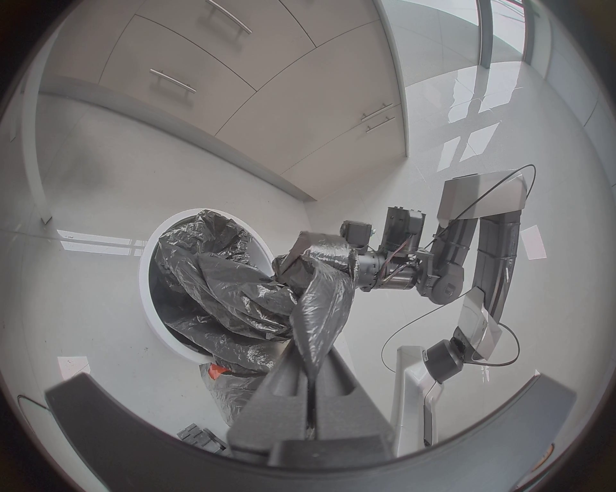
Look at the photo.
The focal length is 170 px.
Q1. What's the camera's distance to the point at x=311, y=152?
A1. 0.71 metres.

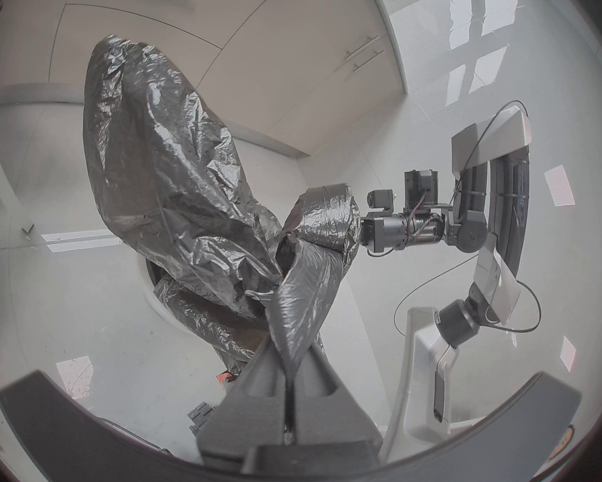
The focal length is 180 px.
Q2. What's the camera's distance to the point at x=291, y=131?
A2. 0.80 metres.

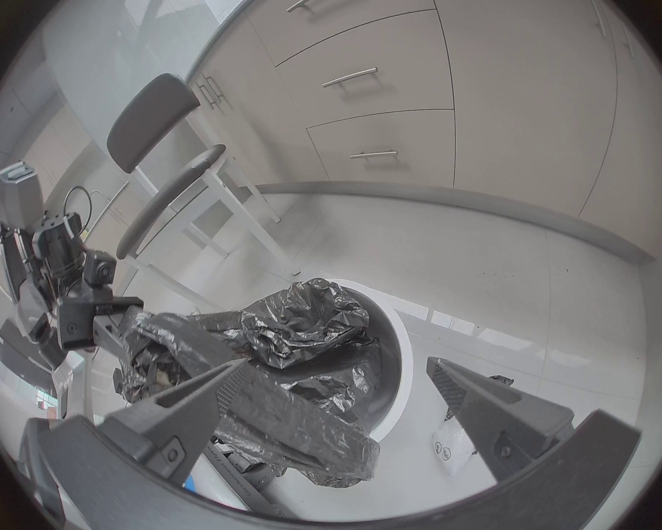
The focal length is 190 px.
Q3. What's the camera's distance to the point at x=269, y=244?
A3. 0.53 metres.

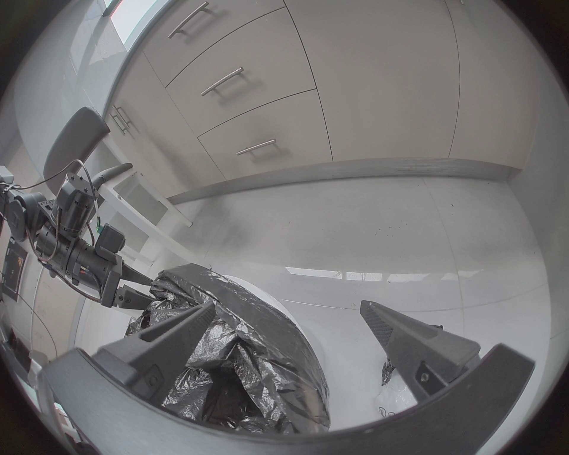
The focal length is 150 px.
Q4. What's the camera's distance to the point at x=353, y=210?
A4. 0.45 metres.

